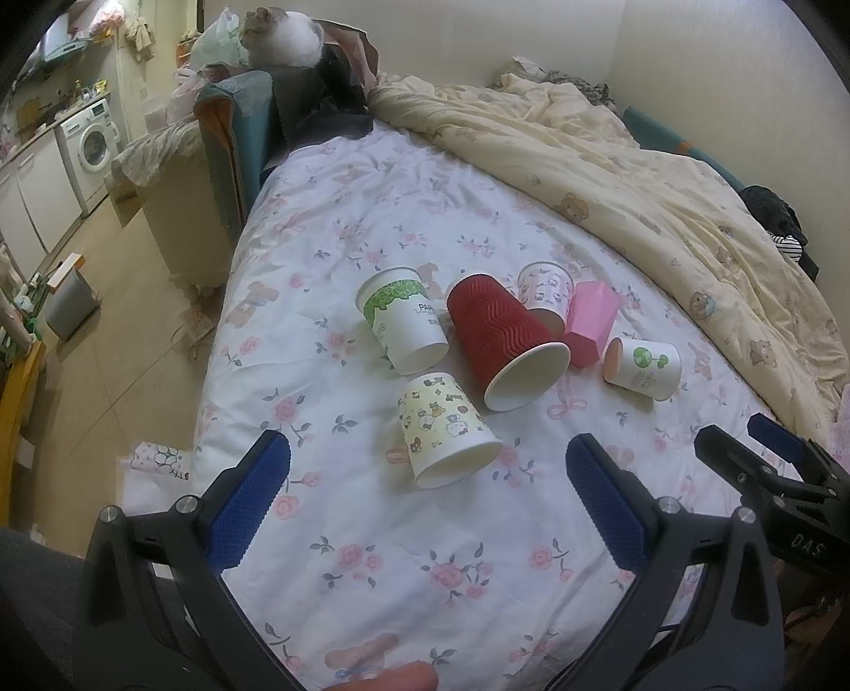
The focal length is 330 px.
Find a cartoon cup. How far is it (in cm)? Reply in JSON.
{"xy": [450, 442], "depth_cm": 20.4}
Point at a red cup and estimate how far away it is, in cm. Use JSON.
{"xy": [515, 358], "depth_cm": 24.4}
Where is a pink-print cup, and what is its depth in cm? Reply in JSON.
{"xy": [544, 284], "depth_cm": 32.8}
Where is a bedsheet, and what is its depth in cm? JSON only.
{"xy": [488, 576], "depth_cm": 19.6}
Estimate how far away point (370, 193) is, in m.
0.485
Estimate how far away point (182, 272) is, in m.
0.749
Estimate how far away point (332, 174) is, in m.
0.495
